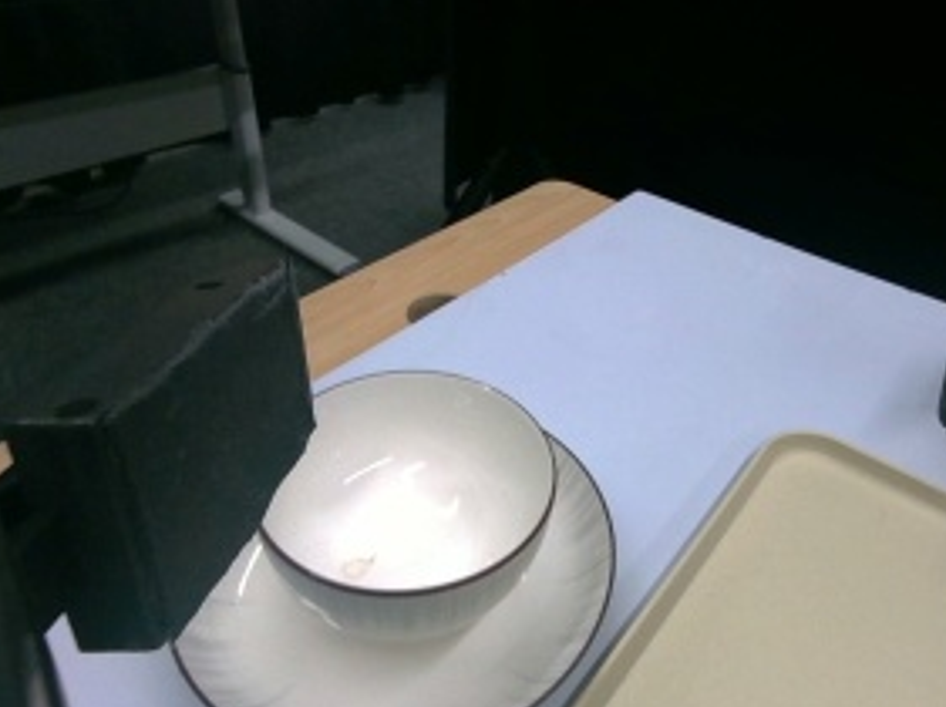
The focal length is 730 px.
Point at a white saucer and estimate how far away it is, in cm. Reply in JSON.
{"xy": [277, 668], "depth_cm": 27.5}
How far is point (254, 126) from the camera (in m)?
1.730
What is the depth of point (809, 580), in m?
0.341
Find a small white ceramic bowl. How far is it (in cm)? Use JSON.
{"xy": [412, 499], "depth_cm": 32.4}
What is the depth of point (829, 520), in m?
0.374
